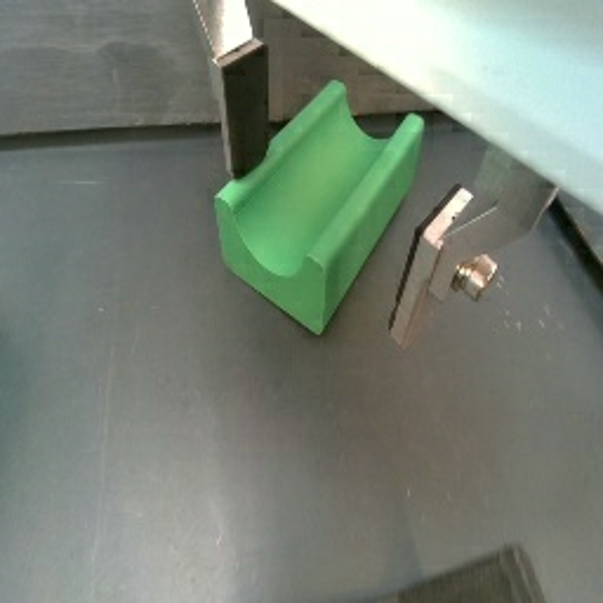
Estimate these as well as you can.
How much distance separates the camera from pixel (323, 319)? 163 mm
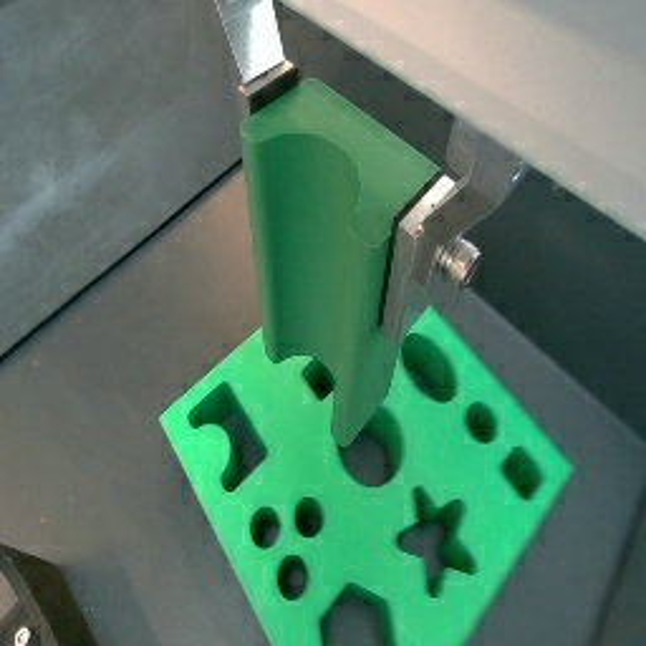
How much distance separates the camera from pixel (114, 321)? 404 mm
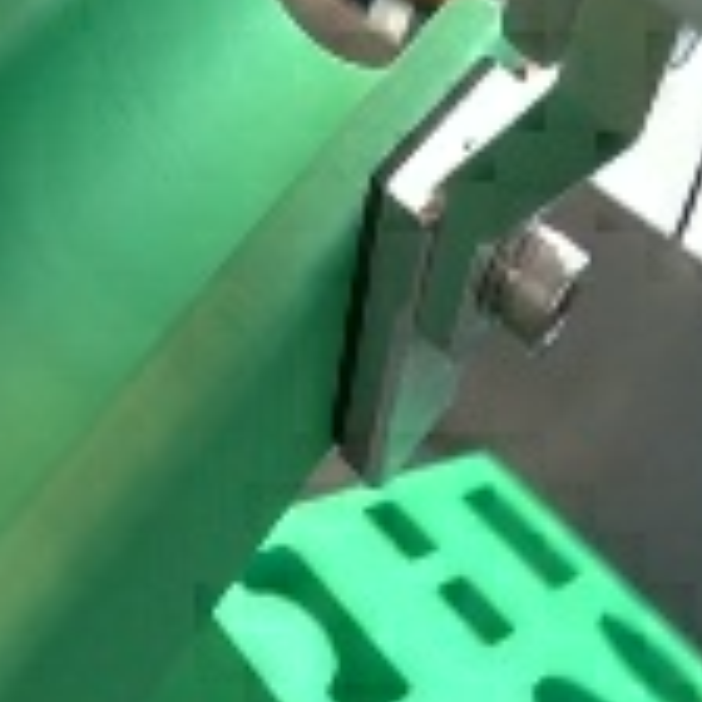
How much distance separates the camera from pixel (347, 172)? 114 mm
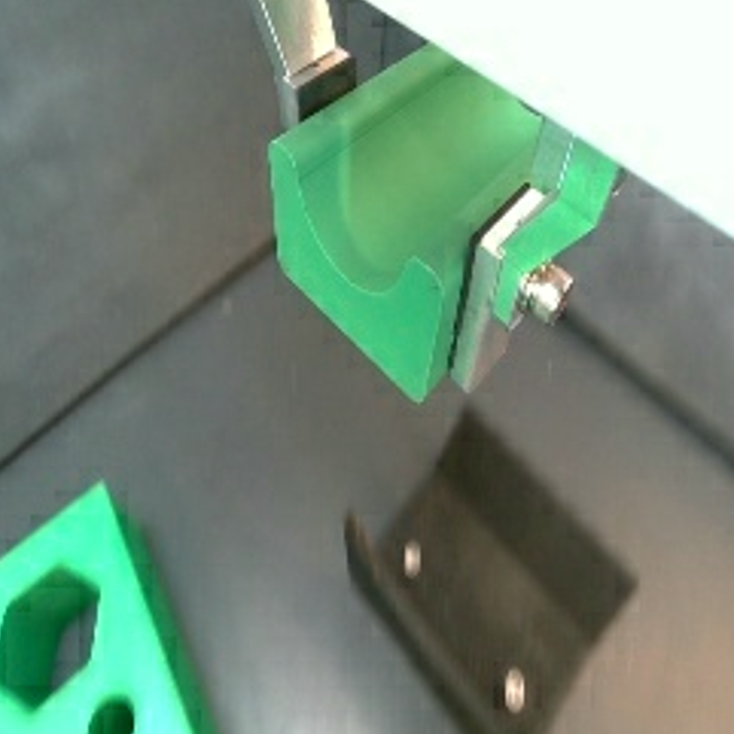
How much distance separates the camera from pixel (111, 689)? 222 mm
